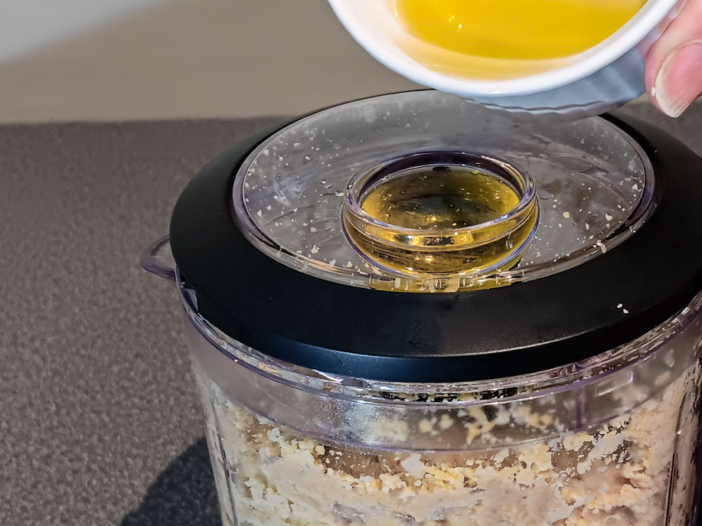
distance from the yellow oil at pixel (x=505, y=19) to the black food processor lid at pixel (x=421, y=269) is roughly 2.7 in
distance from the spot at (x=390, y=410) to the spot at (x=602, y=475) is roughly 2.1 in
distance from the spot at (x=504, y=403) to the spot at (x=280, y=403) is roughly 2.1 in
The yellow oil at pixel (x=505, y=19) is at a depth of 13.6 in.
